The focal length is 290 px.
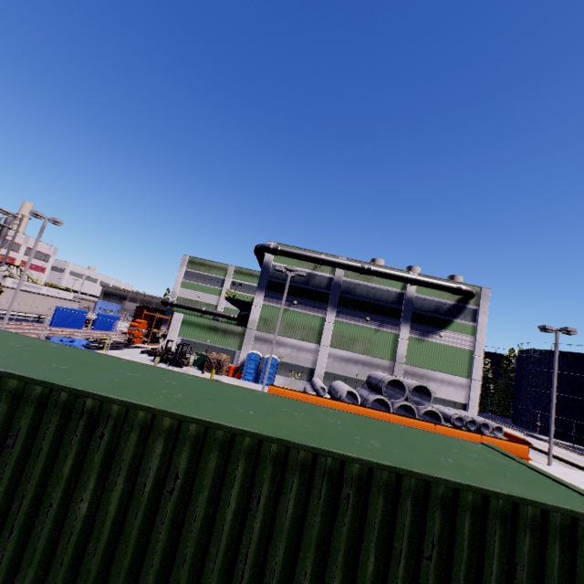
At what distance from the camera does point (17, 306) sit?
35.9 m

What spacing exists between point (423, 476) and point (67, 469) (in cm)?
311

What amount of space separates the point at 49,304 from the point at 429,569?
51.2 m

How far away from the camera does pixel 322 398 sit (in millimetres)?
21281

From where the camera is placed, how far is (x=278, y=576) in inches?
95.3

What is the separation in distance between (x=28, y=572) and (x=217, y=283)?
47.5 m

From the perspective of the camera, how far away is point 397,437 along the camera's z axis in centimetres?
367

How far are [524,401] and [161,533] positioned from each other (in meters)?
59.6

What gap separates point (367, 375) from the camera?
3050cm

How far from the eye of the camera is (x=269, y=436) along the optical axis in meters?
2.59

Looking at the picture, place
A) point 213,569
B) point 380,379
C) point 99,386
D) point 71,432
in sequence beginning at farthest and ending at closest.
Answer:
point 380,379, point 99,386, point 71,432, point 213,569

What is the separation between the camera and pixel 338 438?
3021 mm

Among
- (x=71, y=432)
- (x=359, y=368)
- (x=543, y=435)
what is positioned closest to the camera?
(x=71, y=432)

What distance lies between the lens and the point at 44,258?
232ft

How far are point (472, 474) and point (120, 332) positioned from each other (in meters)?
54.0

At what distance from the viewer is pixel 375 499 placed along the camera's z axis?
8.18 feet

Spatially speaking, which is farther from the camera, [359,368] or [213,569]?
[359,368]

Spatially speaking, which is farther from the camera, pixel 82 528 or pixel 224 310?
pixel 224 310

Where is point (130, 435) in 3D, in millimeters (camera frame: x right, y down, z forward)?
(-1436, 1281, 2604)

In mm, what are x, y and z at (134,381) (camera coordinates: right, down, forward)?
(-1857, 1061, 3445)

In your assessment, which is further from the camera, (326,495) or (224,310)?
(224,310)

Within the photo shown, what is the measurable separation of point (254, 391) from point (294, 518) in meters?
2.24

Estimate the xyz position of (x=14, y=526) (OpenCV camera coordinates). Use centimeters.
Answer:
(-236, 199, 248)
